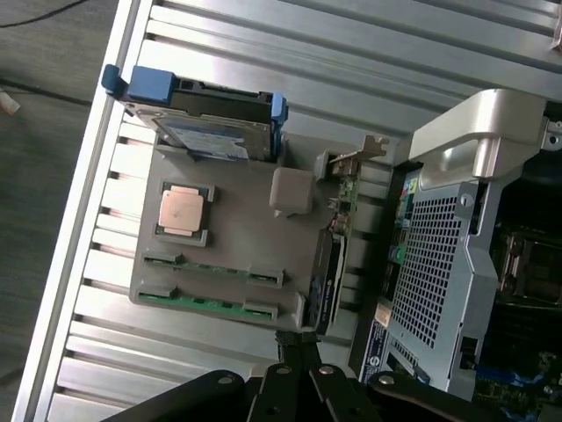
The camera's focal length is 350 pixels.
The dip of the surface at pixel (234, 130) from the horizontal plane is 88 degrees.
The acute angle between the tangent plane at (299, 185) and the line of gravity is 88 degrees.
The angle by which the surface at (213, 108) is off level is 6 degrees.
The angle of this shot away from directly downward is 3 degrees.
